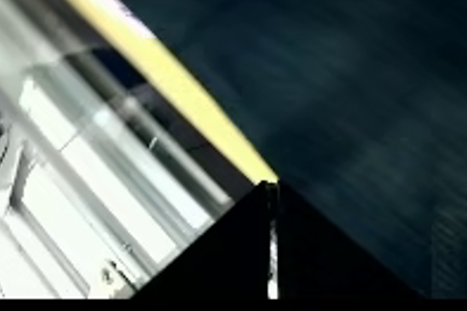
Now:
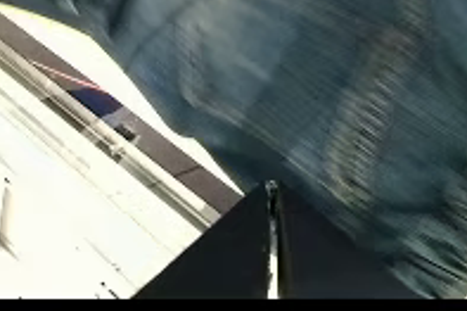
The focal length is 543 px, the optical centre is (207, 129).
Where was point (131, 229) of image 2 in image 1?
[148, 213]
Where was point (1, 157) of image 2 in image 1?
[20, 122]
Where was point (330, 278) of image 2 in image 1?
on the gripper
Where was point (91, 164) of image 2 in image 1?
[113, 142]
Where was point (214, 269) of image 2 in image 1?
on the gripper
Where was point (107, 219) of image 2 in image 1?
[124, 200]
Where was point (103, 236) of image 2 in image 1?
[118, 216]
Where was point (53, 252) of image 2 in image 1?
[65, 224]
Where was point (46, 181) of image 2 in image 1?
[64, 152]
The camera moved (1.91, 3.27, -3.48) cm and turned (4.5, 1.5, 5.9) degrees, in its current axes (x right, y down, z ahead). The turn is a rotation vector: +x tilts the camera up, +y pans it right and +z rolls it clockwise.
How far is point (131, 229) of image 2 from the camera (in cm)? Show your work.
In image 1: (148, 213)
Lens distortion: small
With the camera's turn undone = (148, 213) rotated by (-4.5, -1.5, -5.9) degrees = (144, 264)
Disparity in y = 264 - 229 = 35 px
Pixels from centre = 264 - 129 = 135 px
Depth = (focal length · move down - pixels from centre · move ahead) / disparity = (543 · 3.27 - 135 · (-3.48)) / 35 = (1775.61 - (-469.8)) / 35 = 2245.41 / 35 = 64.2 cm
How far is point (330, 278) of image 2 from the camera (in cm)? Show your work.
In image 1: it moves with the camera, so can't triangulate
Depth by eye ≈ 10.4 cm
